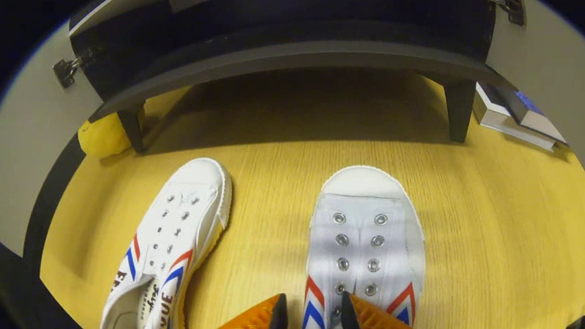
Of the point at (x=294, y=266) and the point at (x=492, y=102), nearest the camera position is the point at (x=294, y=266).
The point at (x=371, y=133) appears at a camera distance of 10.2 inches.
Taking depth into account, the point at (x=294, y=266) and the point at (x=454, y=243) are 5.8 inches apart.
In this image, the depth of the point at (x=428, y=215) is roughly 6.9 inches.
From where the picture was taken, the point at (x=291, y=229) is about 7.5 inches away.
